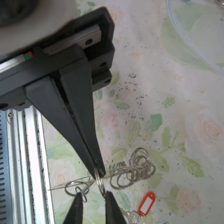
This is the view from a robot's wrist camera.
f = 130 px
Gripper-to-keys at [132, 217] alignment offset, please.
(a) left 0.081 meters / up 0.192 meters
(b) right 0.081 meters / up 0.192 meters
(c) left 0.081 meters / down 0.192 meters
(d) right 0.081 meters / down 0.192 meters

d

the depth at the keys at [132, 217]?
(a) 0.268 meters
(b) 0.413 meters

a

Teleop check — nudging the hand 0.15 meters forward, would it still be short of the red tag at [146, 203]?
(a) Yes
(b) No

b

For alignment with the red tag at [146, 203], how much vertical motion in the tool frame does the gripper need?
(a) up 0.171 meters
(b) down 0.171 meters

b

